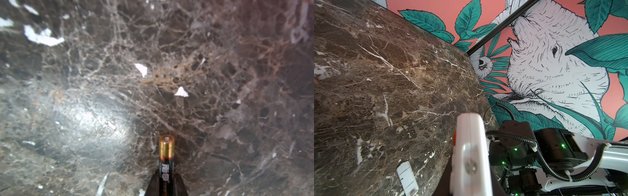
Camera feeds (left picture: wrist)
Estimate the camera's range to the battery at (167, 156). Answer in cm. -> 8.2 cm or so.
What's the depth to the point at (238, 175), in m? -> Depth: 0.090 m.
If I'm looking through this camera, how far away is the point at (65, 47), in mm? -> The camera is 80 mm from the point at (65, 47).
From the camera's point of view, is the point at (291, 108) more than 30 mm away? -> Yes
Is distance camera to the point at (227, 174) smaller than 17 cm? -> Yes
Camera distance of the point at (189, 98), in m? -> 0.083 m or so.
